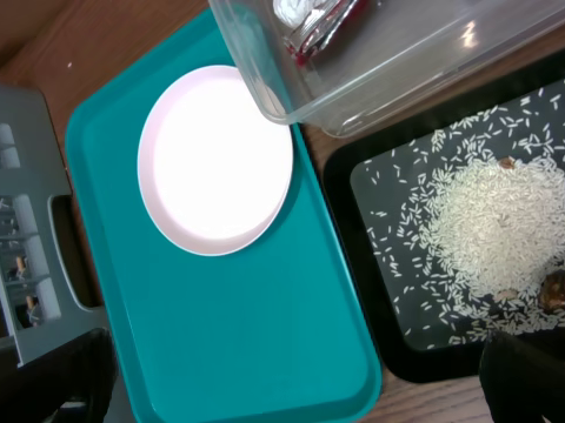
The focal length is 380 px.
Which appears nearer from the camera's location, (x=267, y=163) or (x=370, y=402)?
(x=370, y=402)

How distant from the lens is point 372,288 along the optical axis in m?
0.321

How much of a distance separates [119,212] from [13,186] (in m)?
0.122

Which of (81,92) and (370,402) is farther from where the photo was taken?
(81,92)

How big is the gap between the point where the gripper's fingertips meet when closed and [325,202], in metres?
0.243

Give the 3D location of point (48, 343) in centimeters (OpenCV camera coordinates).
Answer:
(-25.4, 14.4, 42.2)

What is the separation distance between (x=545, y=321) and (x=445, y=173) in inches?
5.08

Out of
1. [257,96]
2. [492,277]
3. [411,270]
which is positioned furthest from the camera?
[411,270]

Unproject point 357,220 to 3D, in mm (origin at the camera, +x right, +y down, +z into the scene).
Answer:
(65, 8, 329)

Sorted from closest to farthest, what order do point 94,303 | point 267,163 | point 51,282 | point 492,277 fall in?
point 492,277
point 267,163
point 51,282
point 94,303

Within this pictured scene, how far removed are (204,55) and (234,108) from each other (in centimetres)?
7.5

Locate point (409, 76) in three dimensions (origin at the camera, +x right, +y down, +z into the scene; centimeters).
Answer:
(8.8, -9.4, 26.1)

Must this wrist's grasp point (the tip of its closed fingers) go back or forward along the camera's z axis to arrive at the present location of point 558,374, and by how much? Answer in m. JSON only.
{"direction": "back", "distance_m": 0.027}

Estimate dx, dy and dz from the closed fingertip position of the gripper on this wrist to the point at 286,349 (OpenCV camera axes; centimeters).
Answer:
(0.1, 9.8, 27.0)

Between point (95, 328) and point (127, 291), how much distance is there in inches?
2.39

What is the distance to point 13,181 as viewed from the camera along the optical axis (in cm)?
45.6

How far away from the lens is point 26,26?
0.532 m

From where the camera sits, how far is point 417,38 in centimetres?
30.8

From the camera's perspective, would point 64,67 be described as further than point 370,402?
Yes

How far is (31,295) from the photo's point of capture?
0.434 meters

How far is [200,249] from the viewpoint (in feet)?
1.273

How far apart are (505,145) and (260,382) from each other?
1.005 feet

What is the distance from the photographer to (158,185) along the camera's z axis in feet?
1.383

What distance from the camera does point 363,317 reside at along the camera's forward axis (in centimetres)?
31.2

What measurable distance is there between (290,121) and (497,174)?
16.2 centimetres

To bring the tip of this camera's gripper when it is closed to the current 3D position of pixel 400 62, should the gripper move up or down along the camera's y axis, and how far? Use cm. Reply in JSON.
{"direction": "up", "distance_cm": 12.4}

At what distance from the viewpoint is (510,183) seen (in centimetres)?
27.6
